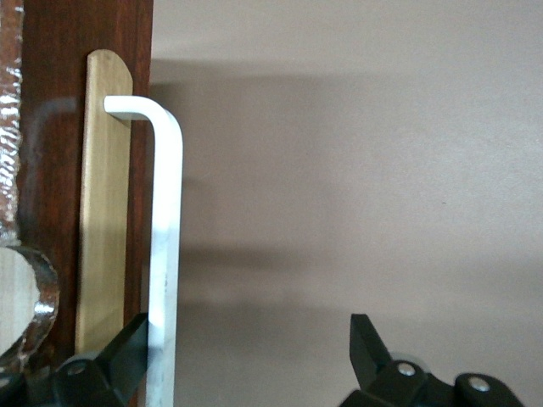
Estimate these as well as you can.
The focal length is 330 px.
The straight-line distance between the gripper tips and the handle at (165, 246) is 6.6 cm.
